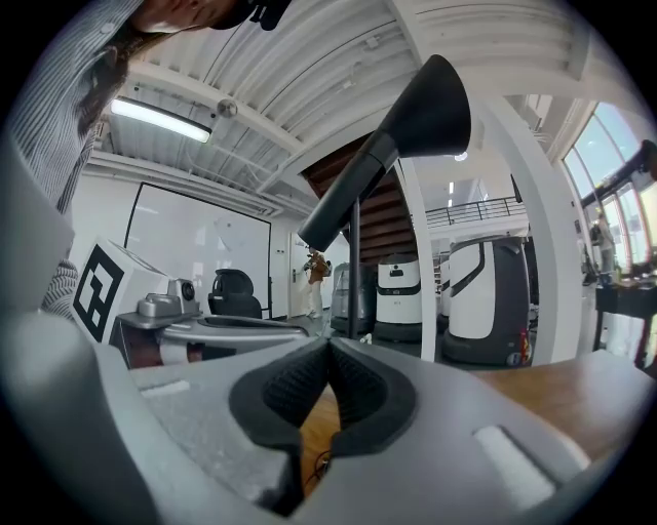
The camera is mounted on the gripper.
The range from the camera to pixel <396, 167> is 2.00 metres.
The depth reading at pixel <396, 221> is 2.42 metres.
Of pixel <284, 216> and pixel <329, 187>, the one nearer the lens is pixel <329, 187>.
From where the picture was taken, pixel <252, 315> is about 0.72 metres away.
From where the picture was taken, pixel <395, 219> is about 2.41 metres away.
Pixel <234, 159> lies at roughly 1.82 metres from the camera.
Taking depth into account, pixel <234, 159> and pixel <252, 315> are 2.33 metres apart.
